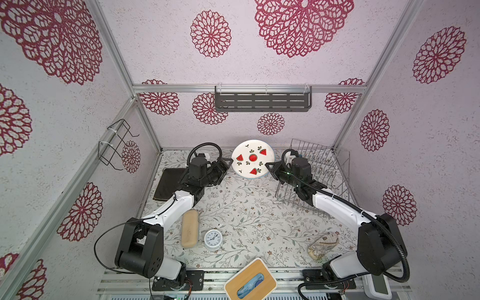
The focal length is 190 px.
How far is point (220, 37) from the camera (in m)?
0.78
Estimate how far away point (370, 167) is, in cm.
97.7
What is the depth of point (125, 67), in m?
0.86
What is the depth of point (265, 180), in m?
1.08
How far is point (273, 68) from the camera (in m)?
0.88
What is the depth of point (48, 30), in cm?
53.9
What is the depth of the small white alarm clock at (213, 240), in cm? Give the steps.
True span ≈ 8.7 cm
Edges: (203, 240), (223, 240)
Apparent span = 223 − 203 = 20 px
Depth = focal length × true span / apparent span = 190 × 8.7 / 20 = 82.6 cm
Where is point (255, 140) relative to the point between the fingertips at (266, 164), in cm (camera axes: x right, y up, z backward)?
-4.7, 11.4, -3.5
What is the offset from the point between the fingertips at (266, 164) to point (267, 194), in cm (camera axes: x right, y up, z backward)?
3.0, -16.6, -16.9
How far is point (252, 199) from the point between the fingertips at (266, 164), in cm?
24.7
